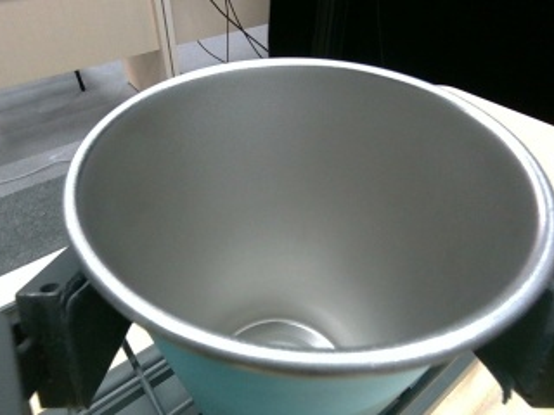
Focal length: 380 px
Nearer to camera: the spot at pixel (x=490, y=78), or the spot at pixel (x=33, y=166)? the spot at pixel (x=490, y=78)
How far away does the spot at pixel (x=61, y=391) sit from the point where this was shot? 0.07 m
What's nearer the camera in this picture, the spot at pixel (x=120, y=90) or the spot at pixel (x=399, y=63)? the spot at pixel (x=399, y=63)
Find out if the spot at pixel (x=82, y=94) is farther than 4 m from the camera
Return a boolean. false
